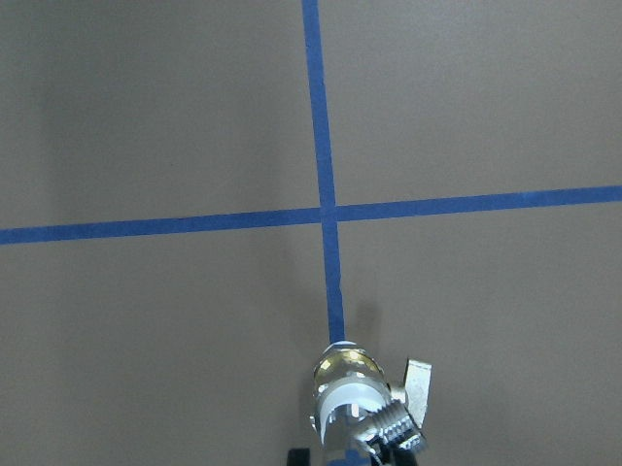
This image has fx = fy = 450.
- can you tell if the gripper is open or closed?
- not clearly from this view
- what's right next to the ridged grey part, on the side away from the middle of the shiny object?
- a small pale flat tab
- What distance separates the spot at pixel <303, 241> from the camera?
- 28.8cm
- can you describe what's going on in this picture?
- it's a view of a plain greyish surface with two blue lines crossing on it. near the bottom there's a shiny, rounded metal object with a ridged grey part and a small pale tab beside it. most of the rest of the surface is empty.
